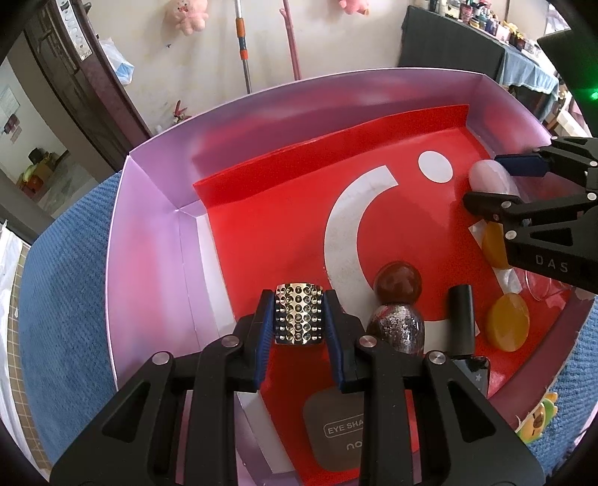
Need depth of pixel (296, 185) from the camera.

~160 mm

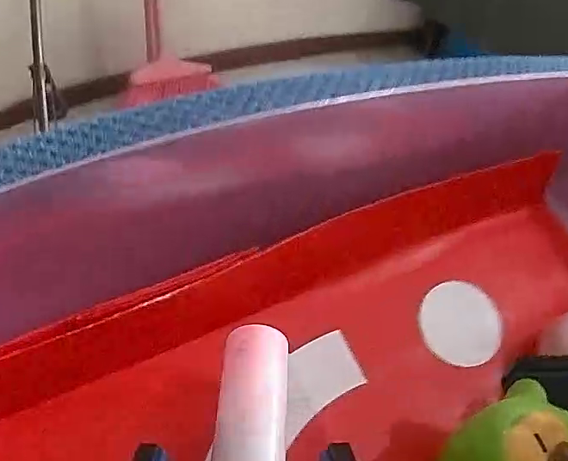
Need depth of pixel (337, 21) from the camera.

~1498 mm

